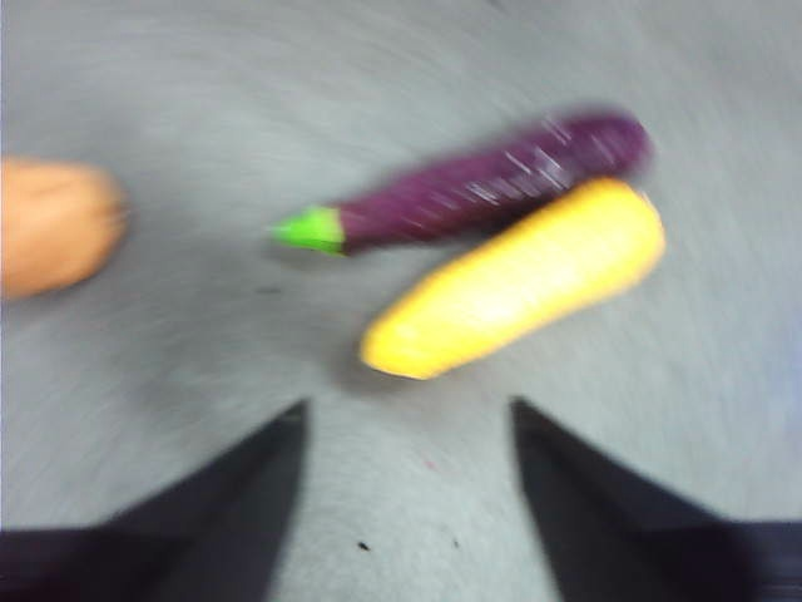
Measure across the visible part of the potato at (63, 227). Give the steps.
Physical size ≈ 5.6 cm
Opposite edges: (63, 162), (63, 286)
Size in pixels = 286 - 162 = 124 px
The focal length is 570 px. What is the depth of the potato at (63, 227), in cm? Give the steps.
Distance from the camera = focal length * physical size / size in pixels = 570 * 5.6 / 124 = 25.7 cm
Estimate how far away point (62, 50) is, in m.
0.321
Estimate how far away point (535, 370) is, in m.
0.263
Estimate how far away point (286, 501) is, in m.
0.114
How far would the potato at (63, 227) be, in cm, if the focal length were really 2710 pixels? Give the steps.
Distance from the camera = focal length * physical size / size in pixels = 2710 * 5.6 / 124 = 122.4 cm
